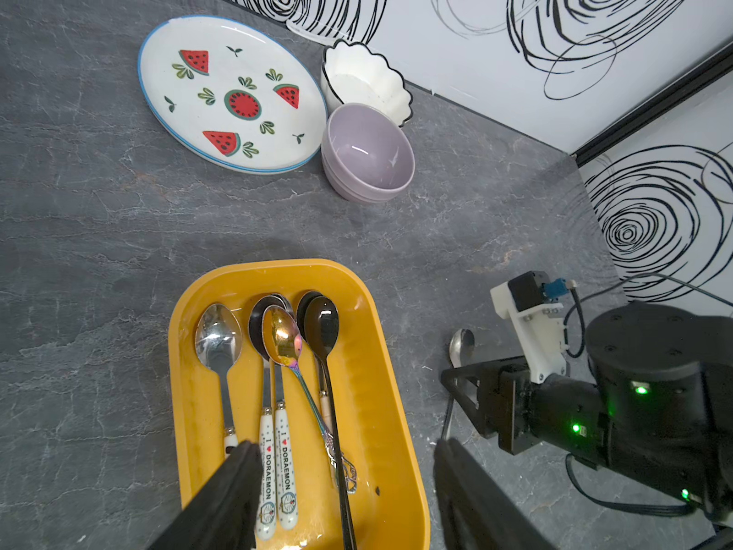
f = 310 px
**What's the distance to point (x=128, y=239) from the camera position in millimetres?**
The camera is 260 millimetres from point (x=128, y=239).

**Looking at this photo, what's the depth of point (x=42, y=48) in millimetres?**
About 277 millimetres from the camera.

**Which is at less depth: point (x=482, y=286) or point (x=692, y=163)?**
Point (x=482, y=286) is closer to the camera.

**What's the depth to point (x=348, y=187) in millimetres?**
339 millimetres, roughly.

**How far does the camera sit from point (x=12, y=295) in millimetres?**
That's 211 millimetres.

